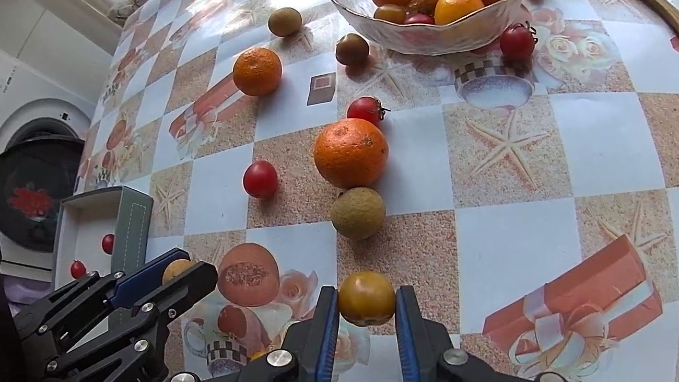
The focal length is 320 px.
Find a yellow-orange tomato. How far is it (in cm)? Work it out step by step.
Position in the image: (366, 297)
Edge pixels: (366, 270), (366, 326)
Apparent size = 326 − 270 = 56 px
True size ≈ 2.1 cm
Depth = focal length × true size / apparent size = 320 × 2.1 / 56 = 12.0 cm
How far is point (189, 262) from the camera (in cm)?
17.0
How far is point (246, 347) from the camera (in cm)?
18.4
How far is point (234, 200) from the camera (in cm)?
21.2
